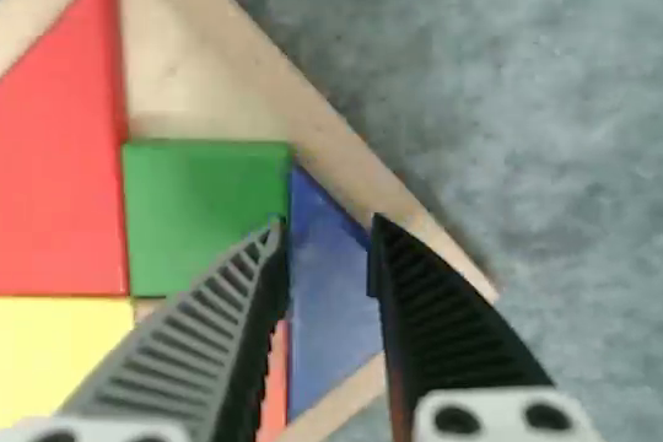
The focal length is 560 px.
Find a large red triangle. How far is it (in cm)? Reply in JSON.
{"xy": [36, 147], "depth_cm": 11.9}
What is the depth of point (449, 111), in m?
0.123
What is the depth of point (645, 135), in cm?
12.5
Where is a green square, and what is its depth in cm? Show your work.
Pixel: (197, 194)
Edges: (127, 220), (286, 210)
Size in the image = √((286 − 127)² + (220 − 210)²) = 159 px
True size ≈ 3.6 cm
Depth = focal length × true size ÷ size in the image = 560 × 3.6 ÷ 159 = 12.7 cm
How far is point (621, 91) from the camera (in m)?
0.122
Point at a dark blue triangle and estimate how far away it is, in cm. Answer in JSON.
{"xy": [334, 321], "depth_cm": 13.7}
